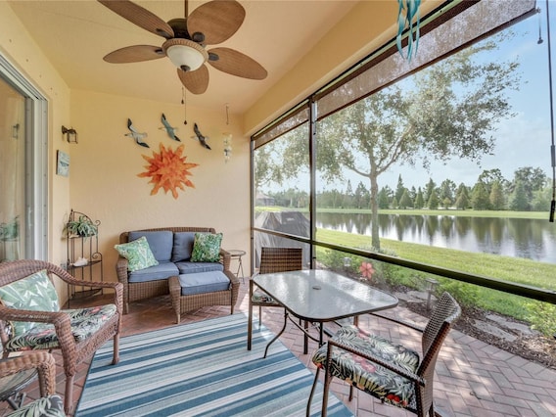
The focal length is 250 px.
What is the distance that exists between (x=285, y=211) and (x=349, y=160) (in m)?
1.55

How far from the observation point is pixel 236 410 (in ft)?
5.40

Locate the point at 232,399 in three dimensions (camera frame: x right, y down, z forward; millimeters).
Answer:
(-313, 1312, 1735)

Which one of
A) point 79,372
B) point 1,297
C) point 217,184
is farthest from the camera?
point 217,184

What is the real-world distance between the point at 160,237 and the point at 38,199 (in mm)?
1445

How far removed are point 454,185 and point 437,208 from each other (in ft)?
0.61

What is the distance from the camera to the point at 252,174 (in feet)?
15.7

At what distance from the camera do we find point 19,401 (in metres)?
1.61

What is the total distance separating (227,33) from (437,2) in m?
1.34

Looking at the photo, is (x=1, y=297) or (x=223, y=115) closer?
(x=1, y=297)

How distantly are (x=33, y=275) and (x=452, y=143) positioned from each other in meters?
3.21

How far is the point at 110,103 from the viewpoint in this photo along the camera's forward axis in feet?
12.4

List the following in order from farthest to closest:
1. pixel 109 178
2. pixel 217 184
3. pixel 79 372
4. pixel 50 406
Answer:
pixel 217 184 > pixel 109 178 > pixel 79 372 > pixel 50 406

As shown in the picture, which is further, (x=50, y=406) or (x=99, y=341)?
(x=99, y=341)

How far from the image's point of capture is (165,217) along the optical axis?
415 centimetres

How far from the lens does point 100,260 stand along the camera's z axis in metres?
3.61

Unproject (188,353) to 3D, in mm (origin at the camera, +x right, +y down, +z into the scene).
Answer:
(-803, 1302, 2261)

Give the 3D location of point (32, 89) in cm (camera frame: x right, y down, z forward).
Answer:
(-258, -125, 263)

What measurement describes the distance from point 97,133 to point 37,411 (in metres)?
3.71

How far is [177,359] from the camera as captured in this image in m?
2.17

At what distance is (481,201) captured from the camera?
1549 mm

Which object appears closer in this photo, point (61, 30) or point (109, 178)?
point (61, 30)

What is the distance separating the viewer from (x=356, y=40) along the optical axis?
6.90 feet
